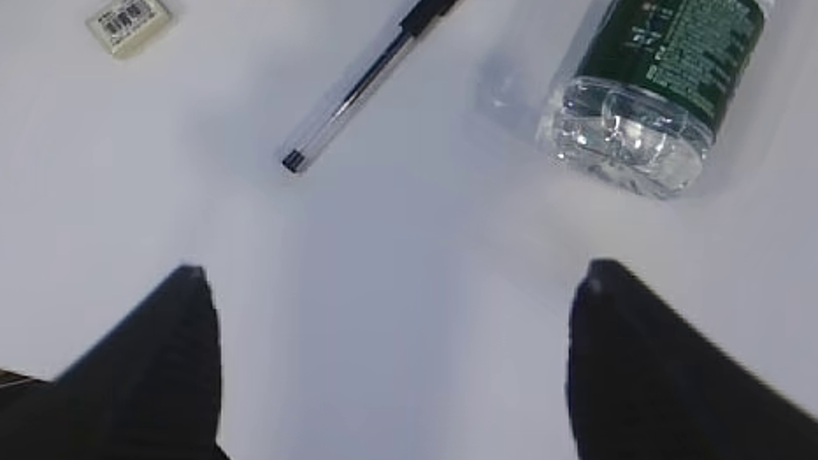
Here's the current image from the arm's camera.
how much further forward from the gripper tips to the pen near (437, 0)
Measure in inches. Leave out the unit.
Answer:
10.9
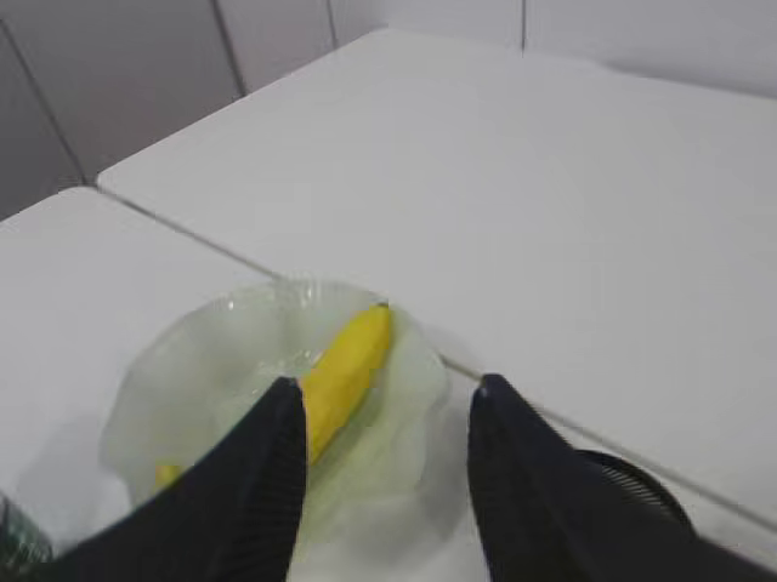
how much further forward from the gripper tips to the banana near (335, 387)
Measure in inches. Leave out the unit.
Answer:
9.2
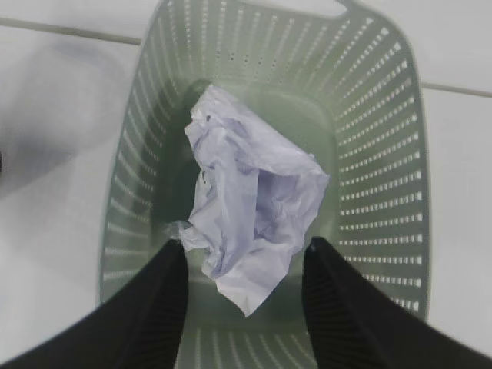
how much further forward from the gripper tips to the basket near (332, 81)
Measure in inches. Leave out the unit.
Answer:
6.8
